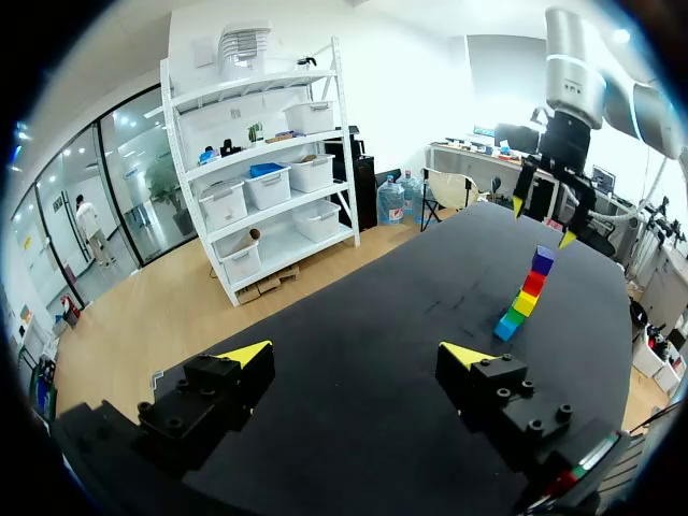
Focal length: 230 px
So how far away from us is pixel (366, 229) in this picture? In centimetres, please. 210 cm
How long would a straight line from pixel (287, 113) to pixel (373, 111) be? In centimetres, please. 106 cm
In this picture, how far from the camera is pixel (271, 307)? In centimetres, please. 140 cm
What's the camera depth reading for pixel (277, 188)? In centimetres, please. 130 cm
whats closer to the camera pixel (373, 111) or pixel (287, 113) Pixel (287, 113)
